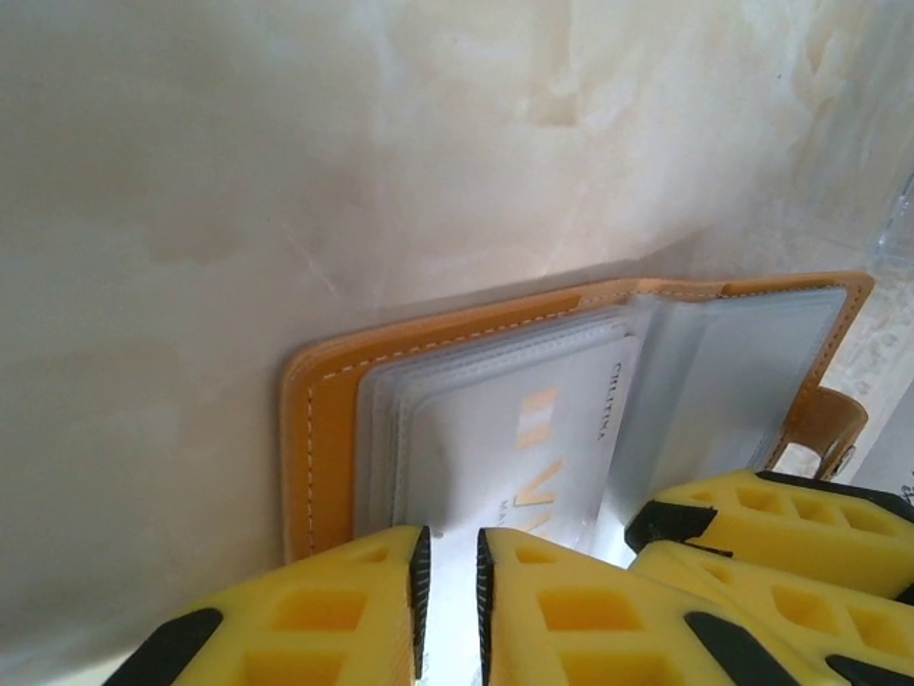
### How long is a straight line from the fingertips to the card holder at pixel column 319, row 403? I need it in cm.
4

